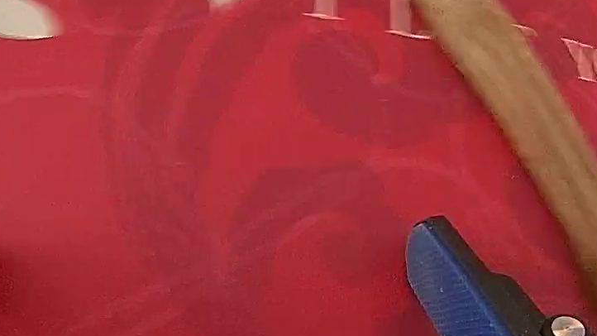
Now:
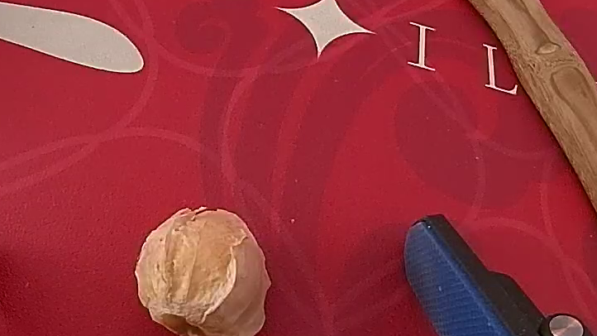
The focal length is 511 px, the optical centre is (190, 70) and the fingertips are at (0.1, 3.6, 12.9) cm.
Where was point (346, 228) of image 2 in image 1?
[238, 168]
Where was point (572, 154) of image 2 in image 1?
[484, 93]
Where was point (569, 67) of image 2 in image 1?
[480, 9]
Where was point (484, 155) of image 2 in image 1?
[389, 98]
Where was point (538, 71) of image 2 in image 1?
[445, 14]
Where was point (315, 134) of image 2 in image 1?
[209, 83]
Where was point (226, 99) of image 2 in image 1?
[126, 56]
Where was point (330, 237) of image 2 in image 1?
[221, 177]
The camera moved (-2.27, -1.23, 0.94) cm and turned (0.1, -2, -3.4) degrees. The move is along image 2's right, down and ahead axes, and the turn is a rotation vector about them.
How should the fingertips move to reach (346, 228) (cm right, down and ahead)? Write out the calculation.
Match in image 1: (238, 168)
Lens distortion: too large to triangulate
Depth: about 11.3 cm
Right of the camera: about 3.7 cm
Down from the camera: about 3.7 cm
Offset = (right, down, depth) - fingertips = (3.7, 3.7, 11.3) - (0.1, 3.6, 12.9) = (3.6, 0.1, -1.6) cm
Between the fingers? maybe
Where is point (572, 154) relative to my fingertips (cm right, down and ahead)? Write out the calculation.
Match in image 1: (484, 93)
Lens distortion: too large to triangulate
Depth: about 11.7 cm
Right of the camera: about 11.1 cm
Down from the camera: about 2.4 cm
Offset = (right, down, depth) - fingertips = (11.1, 2.4, 11.7) - (0.1, 3.6, 12.9) = (11.0, -1.2, -1.2) cm
Between the fingers? no
